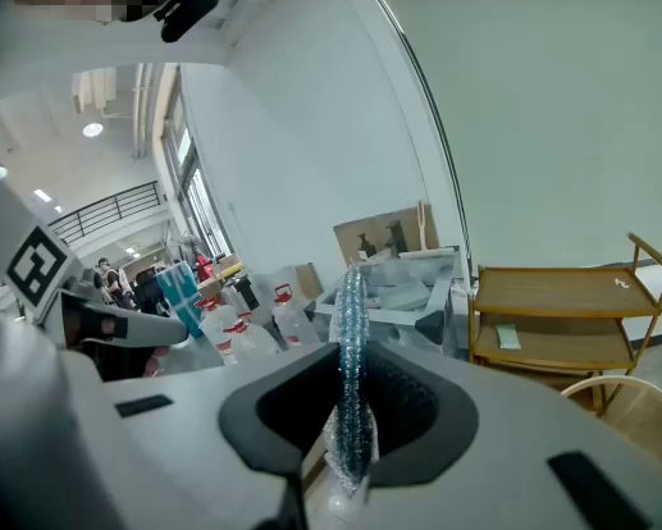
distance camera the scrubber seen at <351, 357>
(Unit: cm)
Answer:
I'd estimate 10.3 centimetres.
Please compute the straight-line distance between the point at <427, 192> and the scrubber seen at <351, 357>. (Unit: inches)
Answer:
About 33.2 inches apart.
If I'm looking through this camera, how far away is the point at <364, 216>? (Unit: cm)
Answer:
It's 101.8 centimetres away.
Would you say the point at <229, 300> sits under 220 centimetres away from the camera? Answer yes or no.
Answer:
yes
